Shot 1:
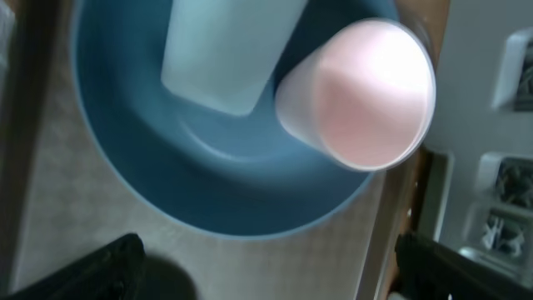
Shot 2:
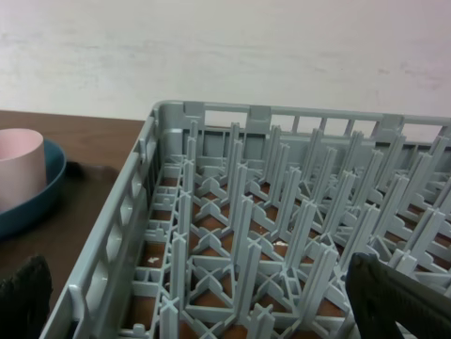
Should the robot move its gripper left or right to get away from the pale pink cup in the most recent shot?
right
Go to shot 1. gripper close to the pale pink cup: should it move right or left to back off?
left
